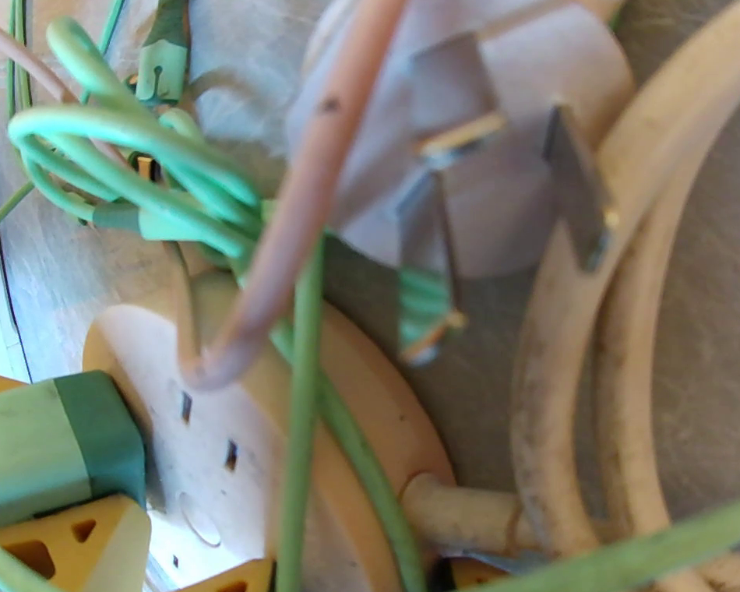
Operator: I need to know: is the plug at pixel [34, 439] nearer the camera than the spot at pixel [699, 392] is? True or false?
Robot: False
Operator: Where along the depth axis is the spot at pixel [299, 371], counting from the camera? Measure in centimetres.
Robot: 7.1 cm
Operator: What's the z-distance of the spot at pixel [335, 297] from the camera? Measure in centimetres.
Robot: 9.7 cm
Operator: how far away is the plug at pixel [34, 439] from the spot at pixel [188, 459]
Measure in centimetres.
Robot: 3.3 cm
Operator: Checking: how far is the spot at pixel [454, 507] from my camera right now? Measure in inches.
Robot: 2.9 in
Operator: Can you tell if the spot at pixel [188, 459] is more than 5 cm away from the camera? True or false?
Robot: True
